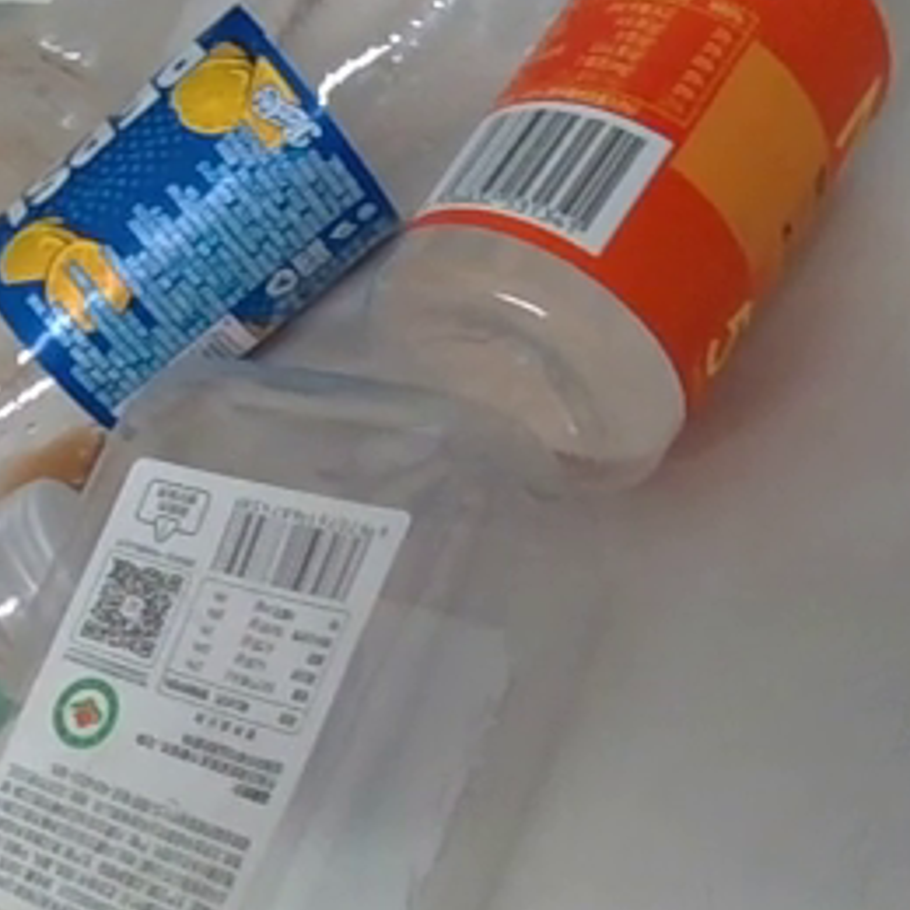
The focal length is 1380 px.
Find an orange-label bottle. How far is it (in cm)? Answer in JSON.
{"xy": [680, 124], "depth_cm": 21.4}
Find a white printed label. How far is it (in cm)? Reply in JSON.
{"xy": [180, 701], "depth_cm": 23.0}
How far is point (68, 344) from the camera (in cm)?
28.2
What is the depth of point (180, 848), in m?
0.219
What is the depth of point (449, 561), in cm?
21.4
